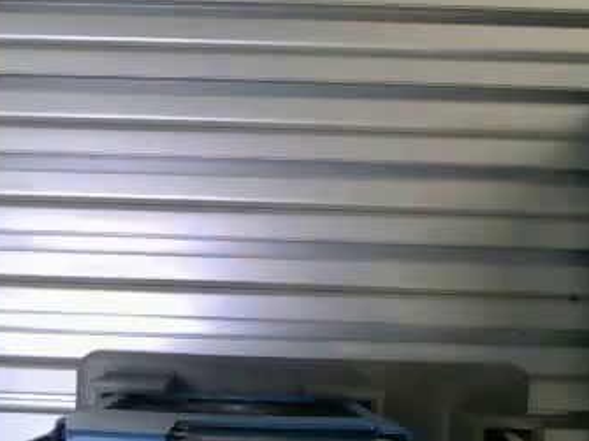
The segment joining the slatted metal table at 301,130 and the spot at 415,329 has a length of 4.4 inches.
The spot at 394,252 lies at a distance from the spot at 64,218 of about 6.5 inches.
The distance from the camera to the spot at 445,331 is 13.5 inches.
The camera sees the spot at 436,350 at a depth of 13.4 inches.
